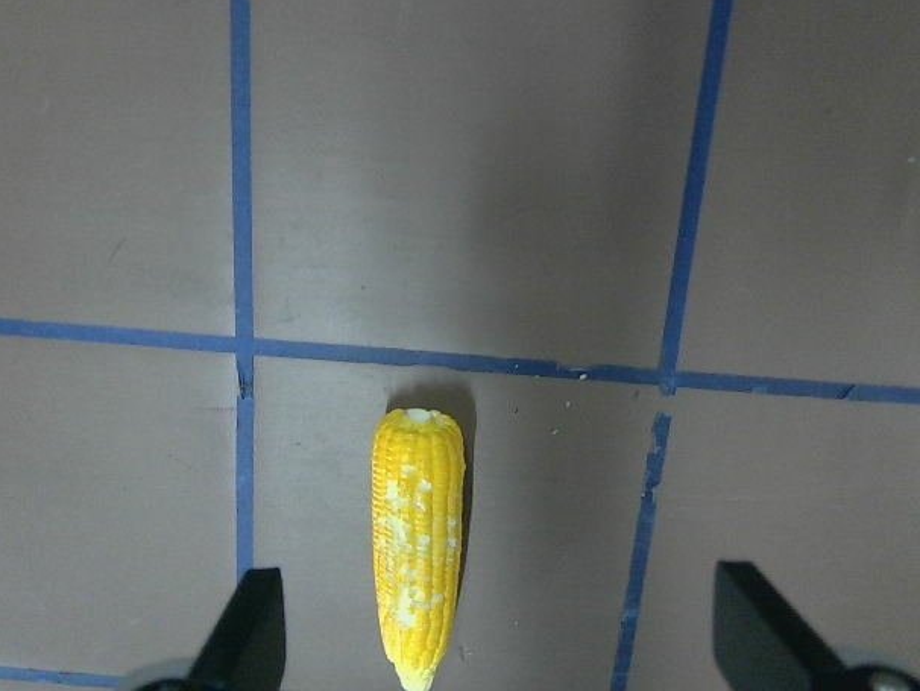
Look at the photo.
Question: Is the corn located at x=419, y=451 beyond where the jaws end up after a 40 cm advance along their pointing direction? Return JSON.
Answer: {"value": false}

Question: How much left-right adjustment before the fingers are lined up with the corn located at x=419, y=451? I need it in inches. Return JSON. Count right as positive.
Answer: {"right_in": -0.9}

